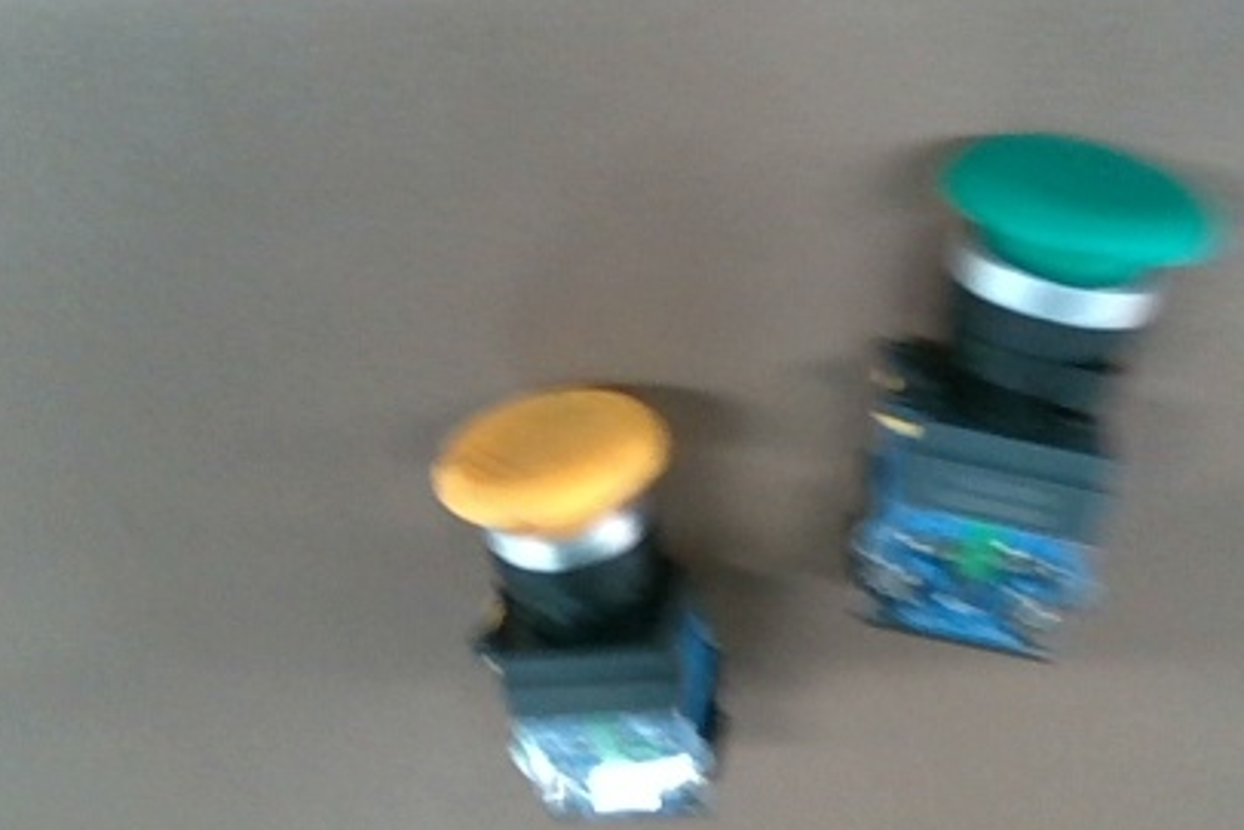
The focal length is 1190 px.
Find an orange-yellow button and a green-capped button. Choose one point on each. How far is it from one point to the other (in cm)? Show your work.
Orange-yellow button: pixel (549, 460), depth ≈ 19.3 cm
Green-capped button: pixel (1073, 209), depth ≈ 16.0 cm
Difference in the image plane ≈ 8.2 cm
Depth difference = 19.3 − 16.0 = 3.3 cm
Distance = √(difference in the image plane² + depth difference²) = √(8.2² + 3.3²) = 8.8 cm
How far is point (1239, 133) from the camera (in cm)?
18.0
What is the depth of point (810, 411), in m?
0.211
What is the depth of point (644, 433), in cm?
19.7
